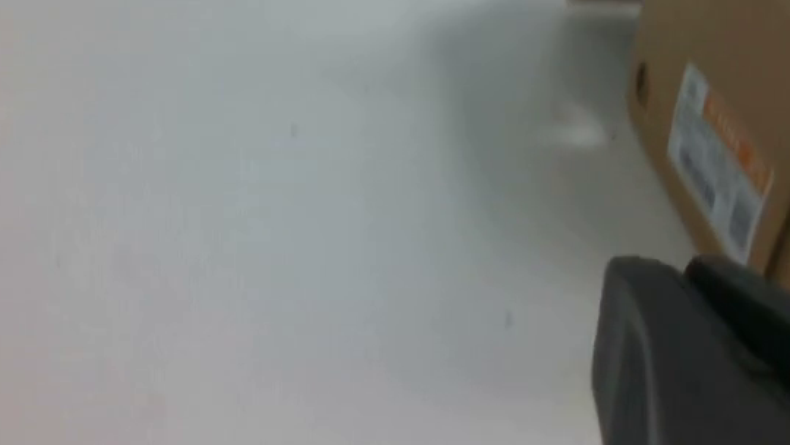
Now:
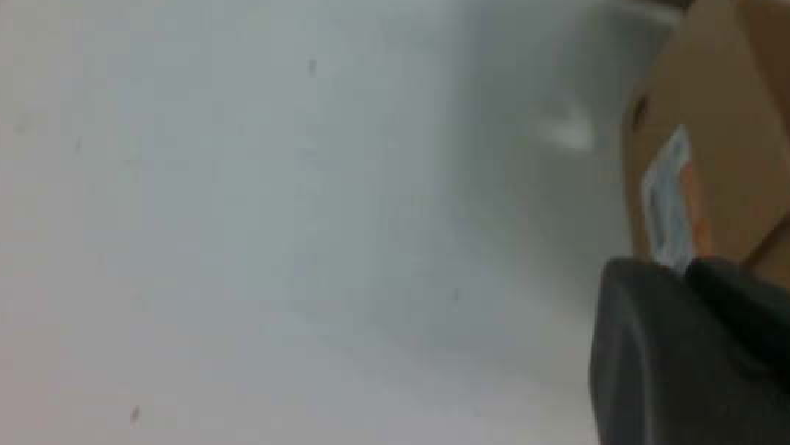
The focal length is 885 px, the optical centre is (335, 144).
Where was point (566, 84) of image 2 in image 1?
[557, 88]
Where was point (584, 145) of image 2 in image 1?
[593, 141]
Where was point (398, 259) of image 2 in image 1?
[429, 275]
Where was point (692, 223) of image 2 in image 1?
[735, 151]
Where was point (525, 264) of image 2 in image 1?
[570, 251]
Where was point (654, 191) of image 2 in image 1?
[683, 146]
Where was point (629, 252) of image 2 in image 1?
[679, 218]
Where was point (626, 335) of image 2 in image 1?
on the gripper
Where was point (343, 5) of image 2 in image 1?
[308, 68]
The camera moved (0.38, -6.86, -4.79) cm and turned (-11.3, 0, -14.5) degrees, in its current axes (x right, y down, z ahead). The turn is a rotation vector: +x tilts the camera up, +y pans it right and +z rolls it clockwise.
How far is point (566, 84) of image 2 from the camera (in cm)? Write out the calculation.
In image 1: (557, 88)
Lens distortion: small
With the camera's turn undone = (557, 88) rotated by (11.3, 0, 14.5) degrees = (592, -30)
Shift in y = -30 - 84 = -114 px
Pixels from centre = -30 - 144 = -174 px
Depth = (focal length × move down - pixels from centre × move ahead) / shift = (885 × (-6.86) - (-174) × (-4.79)) / (-114) = (-6071.1 - 833.46) / (-114) = -6904.56 / (-114) = 60.6 cm
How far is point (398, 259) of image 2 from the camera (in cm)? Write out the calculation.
In image 1: (429, 275)
Lens distortion: small
With the camera's turn undone = (429, 275) rotated by (11.3, 0, 14.5) degrees = (414, 120)
Shift in y = 120 - 259 = -139 px
Pixels from centre = 120 - 144 = -24 px
Depth = (focal length × move down - pixels from centre × move ahead) / shift = (885 × (-6.86) - (-24) × (-4.79)) / (-139) = (-6071.1 - 114.96) / (-139) = -6186.06 / (-139) = 44.5 cm
